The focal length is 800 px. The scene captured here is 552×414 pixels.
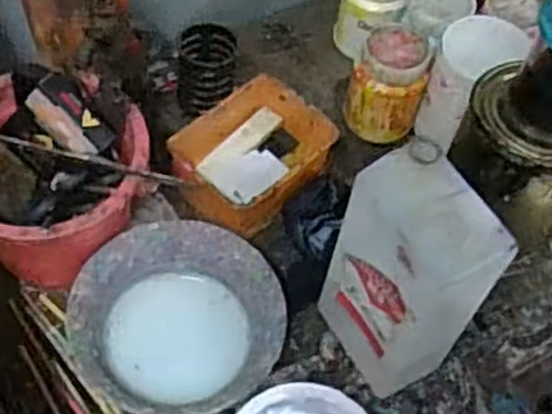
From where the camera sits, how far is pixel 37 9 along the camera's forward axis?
67.2cm

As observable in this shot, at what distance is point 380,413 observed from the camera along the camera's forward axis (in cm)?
62.8

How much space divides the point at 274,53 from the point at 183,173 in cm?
22.9

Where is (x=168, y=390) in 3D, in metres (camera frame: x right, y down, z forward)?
(-0.083, 0.141, 0.609)

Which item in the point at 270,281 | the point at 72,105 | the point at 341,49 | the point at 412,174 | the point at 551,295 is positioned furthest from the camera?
the point at 341,49

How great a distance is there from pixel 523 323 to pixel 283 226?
0.218 meters

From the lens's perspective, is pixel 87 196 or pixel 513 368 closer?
pixel 87 196

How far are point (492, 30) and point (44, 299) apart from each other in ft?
1.485

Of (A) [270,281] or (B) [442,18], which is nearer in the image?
(A) [270,281]

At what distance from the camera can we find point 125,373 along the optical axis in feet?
1.976

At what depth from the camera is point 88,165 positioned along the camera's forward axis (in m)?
0.568

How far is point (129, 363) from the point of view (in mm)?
606

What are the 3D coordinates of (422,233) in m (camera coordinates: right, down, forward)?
(0.088, 0.016, 0.485)

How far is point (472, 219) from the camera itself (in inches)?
18.53

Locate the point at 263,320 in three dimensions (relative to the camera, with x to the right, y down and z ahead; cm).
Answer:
(-0.9, 8.6, 60.6)

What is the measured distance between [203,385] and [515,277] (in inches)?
11.39

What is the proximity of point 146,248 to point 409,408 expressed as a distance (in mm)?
240

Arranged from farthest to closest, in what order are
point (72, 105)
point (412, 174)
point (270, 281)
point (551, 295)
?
point (551, 295), point (270, 281), point (72, 105), point (412, 174)

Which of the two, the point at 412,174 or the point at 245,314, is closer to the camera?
the point at 412,174

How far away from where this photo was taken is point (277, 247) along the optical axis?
682 mm

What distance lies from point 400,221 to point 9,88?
324 millimetres

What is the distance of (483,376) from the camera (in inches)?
25.39

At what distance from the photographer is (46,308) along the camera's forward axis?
64.6 centimetres
